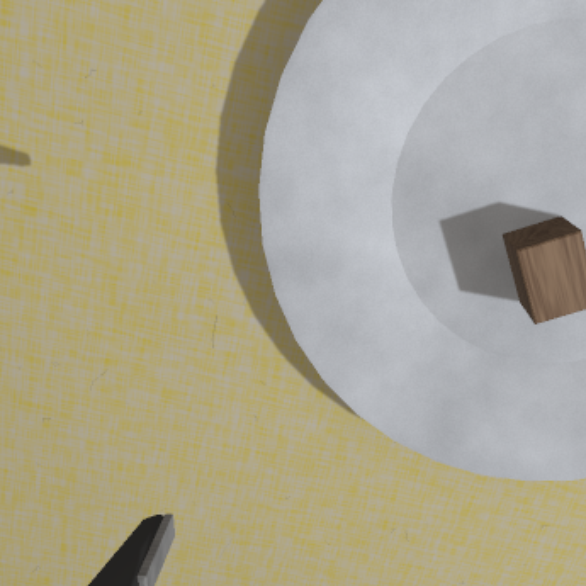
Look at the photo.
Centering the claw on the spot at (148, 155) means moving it 109 millimetres left and 42 millimetres up.
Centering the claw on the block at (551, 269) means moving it 63 millimetres right and 0 millimetres up.
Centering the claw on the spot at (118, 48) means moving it 117 millimetres left and 86 millimetres up.
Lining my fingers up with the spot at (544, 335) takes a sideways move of 72 millimetres right.
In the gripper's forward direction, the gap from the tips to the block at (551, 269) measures 161 millimetres.
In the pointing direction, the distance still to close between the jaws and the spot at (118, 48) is 197 millimetres.
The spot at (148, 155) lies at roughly 291 millimetres from the camera.
